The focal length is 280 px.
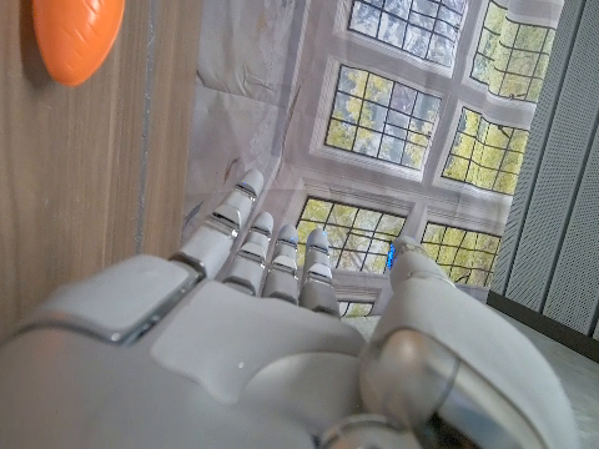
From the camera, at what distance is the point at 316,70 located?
1.981 feet

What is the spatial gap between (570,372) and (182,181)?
4.386ft

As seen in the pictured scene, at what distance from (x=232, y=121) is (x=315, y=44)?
23.0 cm

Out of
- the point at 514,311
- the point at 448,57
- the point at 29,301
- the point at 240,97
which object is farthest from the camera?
the point at 514,311

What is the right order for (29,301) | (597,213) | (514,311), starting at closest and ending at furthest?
(29,301) < (597,213) < (514,311)

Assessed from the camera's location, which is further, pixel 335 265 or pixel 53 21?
pixel 335 265

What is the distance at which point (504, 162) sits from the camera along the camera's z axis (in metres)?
0.765

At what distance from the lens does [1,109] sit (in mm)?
149

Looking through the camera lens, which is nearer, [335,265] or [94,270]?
[94,270]

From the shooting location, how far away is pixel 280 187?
2.078 feet

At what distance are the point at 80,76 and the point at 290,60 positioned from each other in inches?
19.61

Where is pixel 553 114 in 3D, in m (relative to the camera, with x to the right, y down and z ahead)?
(1.205, -0.483, 1.293)

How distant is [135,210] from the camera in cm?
33.7

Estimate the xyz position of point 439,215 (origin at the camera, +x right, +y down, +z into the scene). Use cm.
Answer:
(38.0, -2.3, 73.8)

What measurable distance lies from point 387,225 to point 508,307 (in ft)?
3.736

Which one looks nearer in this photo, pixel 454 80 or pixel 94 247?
pixel 94 247

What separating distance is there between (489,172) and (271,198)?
0.626 m

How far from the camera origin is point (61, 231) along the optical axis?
0.680 feet

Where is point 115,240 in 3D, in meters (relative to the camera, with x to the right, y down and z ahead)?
(-0.191, 0.015, 0.294)

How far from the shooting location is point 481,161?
29.76 inches

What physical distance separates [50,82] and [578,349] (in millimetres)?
1660

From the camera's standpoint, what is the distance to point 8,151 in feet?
0.509

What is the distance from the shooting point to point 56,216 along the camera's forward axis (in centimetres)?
20.1
